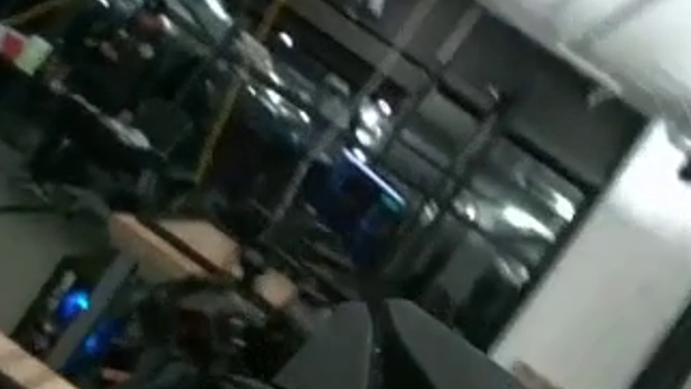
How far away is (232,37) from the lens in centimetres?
471.8

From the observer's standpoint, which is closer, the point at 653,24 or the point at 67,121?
the point at 653,24

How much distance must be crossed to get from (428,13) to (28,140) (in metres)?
2.830

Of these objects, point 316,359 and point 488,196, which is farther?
point 488,196

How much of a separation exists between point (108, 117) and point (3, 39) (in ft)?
2.601

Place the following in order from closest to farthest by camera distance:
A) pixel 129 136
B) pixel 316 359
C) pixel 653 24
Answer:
1. pixel 316 359
2. pixel 653 24
3. pixel 129 136

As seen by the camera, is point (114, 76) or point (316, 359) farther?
point (114, 76)

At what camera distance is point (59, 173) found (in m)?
4.504

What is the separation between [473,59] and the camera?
490.3cm

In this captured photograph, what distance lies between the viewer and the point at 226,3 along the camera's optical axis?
474.1 cm

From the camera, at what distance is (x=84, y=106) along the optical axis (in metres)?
4.465

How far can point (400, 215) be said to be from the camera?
3.819 metres

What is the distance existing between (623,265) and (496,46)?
5.736 ft

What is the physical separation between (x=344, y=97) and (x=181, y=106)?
109.8cm

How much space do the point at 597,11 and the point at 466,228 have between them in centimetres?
165.8

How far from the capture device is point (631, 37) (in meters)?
4.239

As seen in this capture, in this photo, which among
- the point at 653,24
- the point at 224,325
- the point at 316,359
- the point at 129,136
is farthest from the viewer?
the point at 129,136

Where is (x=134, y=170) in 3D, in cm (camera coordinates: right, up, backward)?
(-137.8, 15.3, -448.1)

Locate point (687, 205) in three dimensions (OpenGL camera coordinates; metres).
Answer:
(2.337, -0.075, -4.826)

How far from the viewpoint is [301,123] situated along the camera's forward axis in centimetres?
469.5

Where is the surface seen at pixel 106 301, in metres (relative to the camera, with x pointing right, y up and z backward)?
(-0.735, -0.329, -2.098)

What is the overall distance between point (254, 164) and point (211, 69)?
27.74 inches

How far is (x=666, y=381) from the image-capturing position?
2.259ft
